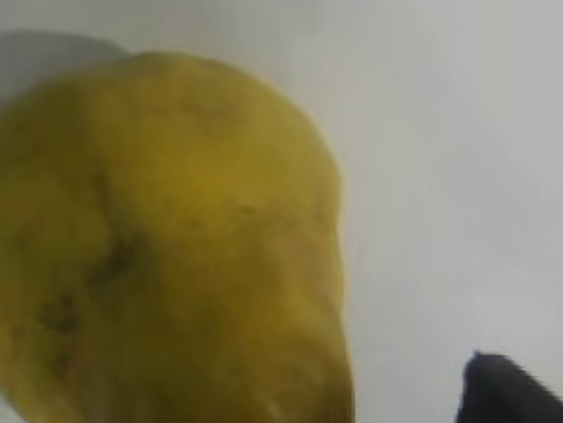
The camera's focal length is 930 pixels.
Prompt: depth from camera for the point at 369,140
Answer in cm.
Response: It's roughly 20.3 cm from the lens.

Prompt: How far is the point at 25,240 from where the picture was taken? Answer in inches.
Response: 5.1 in or so.

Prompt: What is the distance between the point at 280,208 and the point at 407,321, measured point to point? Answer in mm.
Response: Best guess: 89 mm.

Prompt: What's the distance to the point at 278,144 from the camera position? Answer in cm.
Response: Somewhere near 13.9 cm.

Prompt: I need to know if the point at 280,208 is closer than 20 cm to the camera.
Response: Yes.

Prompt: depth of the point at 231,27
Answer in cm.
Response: Estimated at 18.9 cm.

